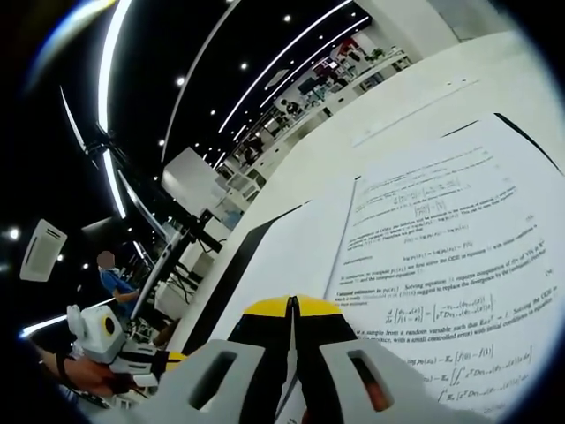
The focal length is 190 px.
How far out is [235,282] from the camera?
28.3 cm

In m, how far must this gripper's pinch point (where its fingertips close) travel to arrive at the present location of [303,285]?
0.028

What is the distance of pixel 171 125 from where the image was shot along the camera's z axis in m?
2.882

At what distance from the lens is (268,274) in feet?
0.705

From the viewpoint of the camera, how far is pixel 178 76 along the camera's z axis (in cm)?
196.0

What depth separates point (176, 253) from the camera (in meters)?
0.419

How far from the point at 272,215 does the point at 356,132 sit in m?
0.256

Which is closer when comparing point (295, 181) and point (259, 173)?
point (295, 181)

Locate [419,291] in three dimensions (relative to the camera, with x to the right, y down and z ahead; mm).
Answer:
(67, 39, 73)

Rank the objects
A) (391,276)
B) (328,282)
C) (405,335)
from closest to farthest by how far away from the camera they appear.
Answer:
(405,335) < (391,276) < (328,282)

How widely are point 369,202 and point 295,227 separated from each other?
116 mm

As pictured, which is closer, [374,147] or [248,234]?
[374,147]

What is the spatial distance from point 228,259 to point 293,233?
0.240m

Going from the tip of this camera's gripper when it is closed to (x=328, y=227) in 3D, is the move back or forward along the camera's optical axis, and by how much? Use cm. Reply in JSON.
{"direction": "forward", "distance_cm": 6.1}

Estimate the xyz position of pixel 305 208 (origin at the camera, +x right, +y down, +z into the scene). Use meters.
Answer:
(0.023, -0.011, 0.272)

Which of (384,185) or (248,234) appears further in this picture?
(248,234)

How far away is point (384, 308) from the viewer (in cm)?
8.3

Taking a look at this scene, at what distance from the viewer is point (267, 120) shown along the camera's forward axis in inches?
204.79

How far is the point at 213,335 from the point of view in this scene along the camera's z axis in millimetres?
204

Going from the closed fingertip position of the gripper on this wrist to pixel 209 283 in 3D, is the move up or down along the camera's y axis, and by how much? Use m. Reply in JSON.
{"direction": "down", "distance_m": 0.097}

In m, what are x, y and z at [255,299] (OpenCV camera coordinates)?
(-0.039, 0.094, 0.197)

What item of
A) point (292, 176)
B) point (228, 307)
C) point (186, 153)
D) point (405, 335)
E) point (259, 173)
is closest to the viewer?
point (405, 335)

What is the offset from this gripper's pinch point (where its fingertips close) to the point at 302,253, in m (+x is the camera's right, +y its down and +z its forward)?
(0.009, -0.024, 0.067)

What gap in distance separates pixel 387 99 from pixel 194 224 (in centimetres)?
68.7

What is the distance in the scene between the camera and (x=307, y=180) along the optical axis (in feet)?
1.210

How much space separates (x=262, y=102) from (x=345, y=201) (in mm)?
6120

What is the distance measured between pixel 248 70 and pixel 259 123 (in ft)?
5.955
